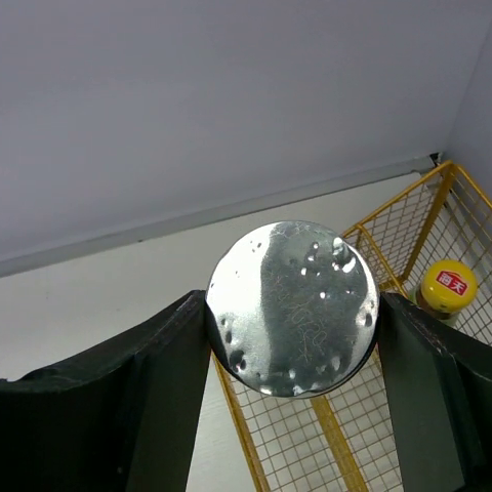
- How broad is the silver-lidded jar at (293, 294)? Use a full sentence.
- A gripper closing on the silver-lidded jar at (293, 294) needs an opening of about 0.053 m.
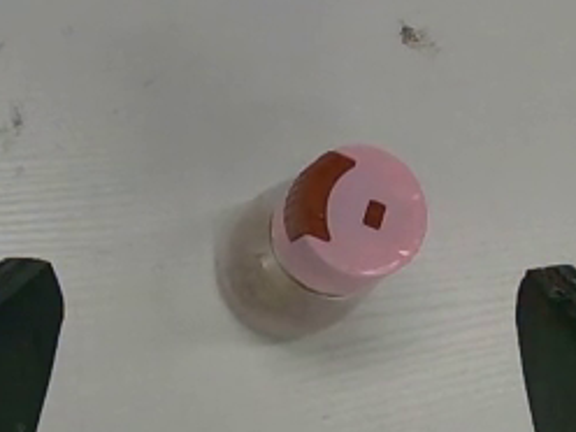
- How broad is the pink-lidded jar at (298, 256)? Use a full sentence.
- A gripper closing on the pink-lidded jar at (298, 256) needs an opening of about 0.046 m.
